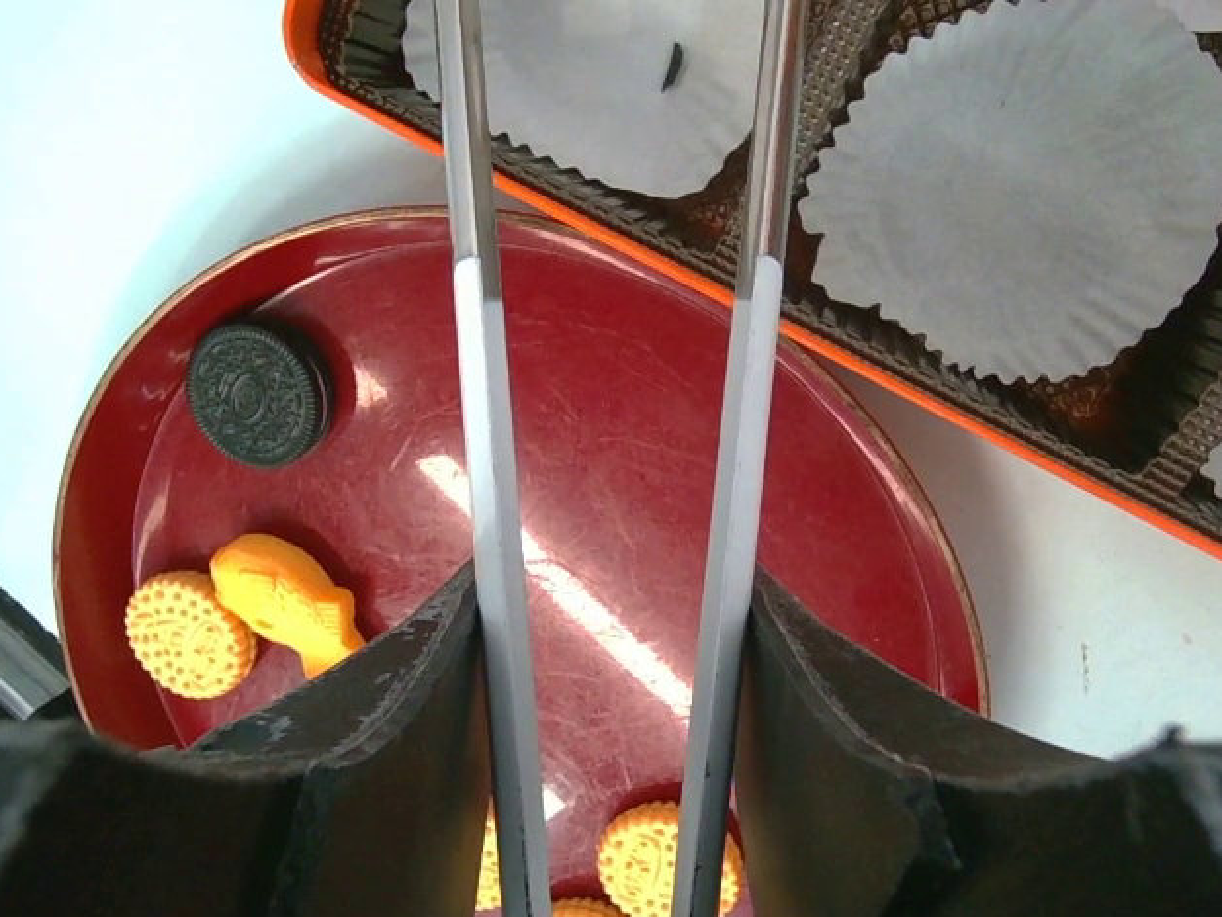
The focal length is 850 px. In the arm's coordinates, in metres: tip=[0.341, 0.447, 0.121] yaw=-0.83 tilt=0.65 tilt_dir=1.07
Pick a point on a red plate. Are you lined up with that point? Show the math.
Red plate: at (618, 337)
Going straight down, the gripper lands at: (696, 436)
Gap right in the picture ≈ -0.022 m
Gap up in the picture ≈ 0.027 m
Picture right, in the arm's axes = (cos(yaw), sin(yaw)) = (cos(-0.83), sin(-0.83)) = (0.675, -0.738)
Picture up, in the arm's axes = (-sin(yaw), cos(yaw)) = (0.738, 0.675)
Move = gap right × picture right + gap up × picture up = -0.022 × (0.675, -0.738) + 0.027 × (0.738, 0.675) = (0.005, 0.034) m
New position = tip + move = (0.341, 0.447) + (0.005, 0.034) = (0.346, 0.481) m
Length of the move = √(0.005² + 0.034²) = 0.034 m
Lined up (within 0.02 m)? 0.034 ≥ 0.02, so no
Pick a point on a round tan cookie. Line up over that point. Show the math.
Round tan cookie: at (192, 644)
Going straight down, the gripper lands at: (696, 436)
Gap right in the picture ≈ -0.173 m
Gap up in the picture ≈ -0.083 m
Picture right, in the arm's axes = (cos(yaw), sin(yaw)) = (cos(-0.83), sin(-0.83)) = (0.675, -0.738)
Picture up, in the arm's axes = (-sin(yaw), cos(yaw)) = (0.738, 0.675)
Move = gap right × picture right + gap up × picture up = -0.173 × (0.675, -0.738) + (-0.083) × (0.738, 0.675) = (-0.178, 0.072) m
New position = tip + move = (0.341, 0.447) + (-0.178, 0.072) = (0.163, 0.519) m
Length of the move = √((-0.178)² + 0.072²) = 0.192 m
Already lined up (within 0.02 m)? 0.192 ≥ 0.02, so no
